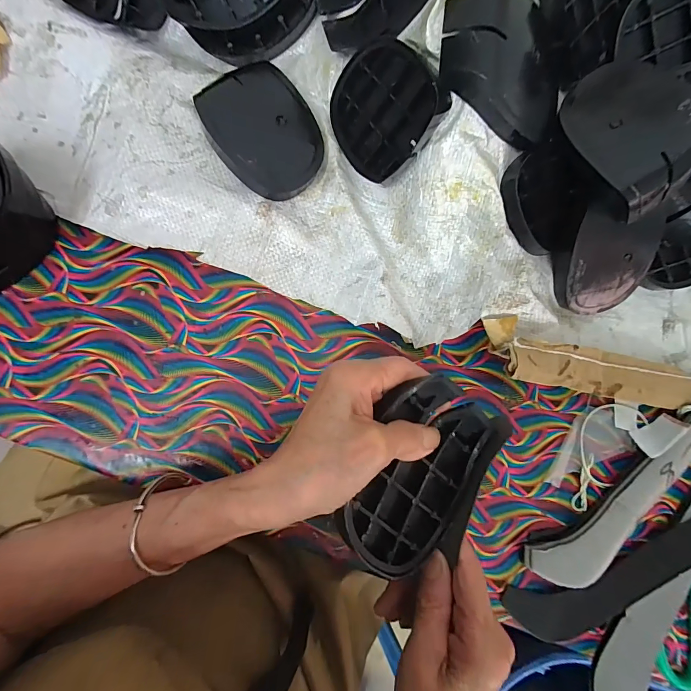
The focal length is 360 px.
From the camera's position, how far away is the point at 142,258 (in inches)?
11.65

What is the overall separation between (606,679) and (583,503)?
13.6 cm

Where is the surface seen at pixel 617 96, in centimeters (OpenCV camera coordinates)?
(21.6, -19.8, 28.4)

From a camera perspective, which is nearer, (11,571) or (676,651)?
(11,571)

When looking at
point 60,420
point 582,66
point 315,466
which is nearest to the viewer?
point 315,466

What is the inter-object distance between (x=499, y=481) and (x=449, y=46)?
1.108ft

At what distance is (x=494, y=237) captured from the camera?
0.285 meters

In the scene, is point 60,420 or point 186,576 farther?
point 186,576

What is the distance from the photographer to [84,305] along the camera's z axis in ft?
0.936

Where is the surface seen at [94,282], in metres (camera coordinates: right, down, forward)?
(-0.205, -0.052, 0.292)

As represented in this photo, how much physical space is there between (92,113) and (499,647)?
47.7cm

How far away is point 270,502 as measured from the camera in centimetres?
18.8

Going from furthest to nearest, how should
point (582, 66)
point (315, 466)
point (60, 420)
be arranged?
point (582, 66)
point (60, 420)
point (315, 466)

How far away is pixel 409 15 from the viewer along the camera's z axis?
27.5cm

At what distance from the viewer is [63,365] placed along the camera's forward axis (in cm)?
28.0

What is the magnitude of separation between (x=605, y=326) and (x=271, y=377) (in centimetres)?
31.5

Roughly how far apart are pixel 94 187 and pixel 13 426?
0.640 ft

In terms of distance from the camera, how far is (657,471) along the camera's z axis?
316mm

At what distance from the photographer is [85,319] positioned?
0.933ft

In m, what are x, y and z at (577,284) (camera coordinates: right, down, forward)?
(0.199, -0.052, 0.306)

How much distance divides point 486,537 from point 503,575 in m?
0.034

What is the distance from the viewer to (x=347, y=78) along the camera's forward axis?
0.305 m

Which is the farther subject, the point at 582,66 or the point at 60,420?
the point at 582,66
